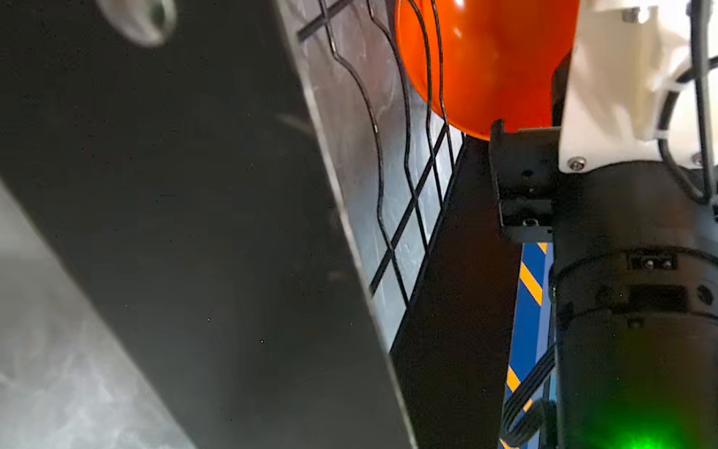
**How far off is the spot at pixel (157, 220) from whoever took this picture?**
7.1 centimeters.

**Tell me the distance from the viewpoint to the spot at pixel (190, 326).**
8.2 centimeters.

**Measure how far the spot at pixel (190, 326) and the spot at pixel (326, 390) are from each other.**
2.3 centimeters.

